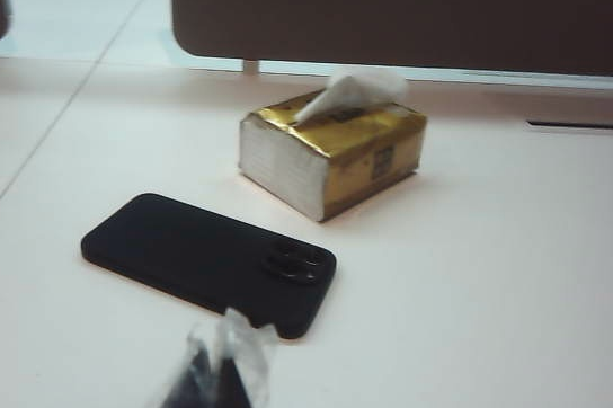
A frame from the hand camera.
How much more forward travel do the fingers need to be level with the phone (centimeters)? Number only.
Answer: 20.1
Lateral offset, tool tip to the phone (centimeters)? Number only. Positive means right.
Answer: -3.0
